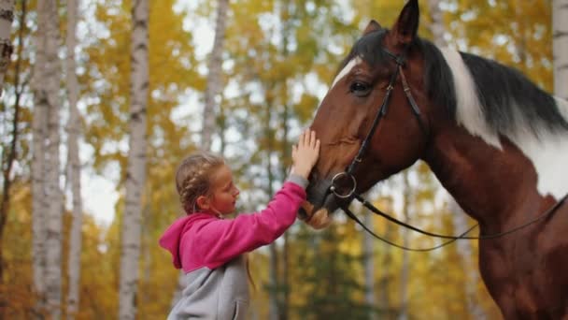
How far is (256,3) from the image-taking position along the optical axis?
634 inches

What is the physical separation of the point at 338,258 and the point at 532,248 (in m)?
12.3

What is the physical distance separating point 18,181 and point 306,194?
6901mm

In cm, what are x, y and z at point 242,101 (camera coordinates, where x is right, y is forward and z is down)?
(-117, 1639, -164)

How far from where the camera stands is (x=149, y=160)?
14.3 metres

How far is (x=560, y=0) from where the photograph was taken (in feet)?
15.0

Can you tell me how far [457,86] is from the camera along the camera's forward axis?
281cm

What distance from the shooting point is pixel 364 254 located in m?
15.1

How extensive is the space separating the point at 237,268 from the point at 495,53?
9.63 meters

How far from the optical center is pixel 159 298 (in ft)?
57.2

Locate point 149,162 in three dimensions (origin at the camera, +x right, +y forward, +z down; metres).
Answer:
(-3.27, 14.11, 0.06)

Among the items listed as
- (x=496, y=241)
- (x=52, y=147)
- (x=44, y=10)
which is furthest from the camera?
(x=52, y=147)

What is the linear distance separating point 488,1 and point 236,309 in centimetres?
976

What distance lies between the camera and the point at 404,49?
9.41 feet

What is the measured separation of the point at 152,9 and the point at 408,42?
9795mm

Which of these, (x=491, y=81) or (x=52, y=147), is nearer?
(x=491, y=81)

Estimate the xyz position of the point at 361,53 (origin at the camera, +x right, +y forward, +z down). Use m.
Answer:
(0.38, 2.87, -0.52)

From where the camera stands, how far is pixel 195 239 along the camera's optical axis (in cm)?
248

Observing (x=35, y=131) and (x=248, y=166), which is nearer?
(x=35, y=131)

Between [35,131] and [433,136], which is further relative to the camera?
[35,131]

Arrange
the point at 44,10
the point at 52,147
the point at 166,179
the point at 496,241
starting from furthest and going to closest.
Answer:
1. the point at 166,179
2. the point at 52,147
3. the point at 44,10
4. the point at 496,241

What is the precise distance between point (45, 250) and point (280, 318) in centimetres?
784

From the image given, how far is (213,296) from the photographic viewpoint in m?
2.46
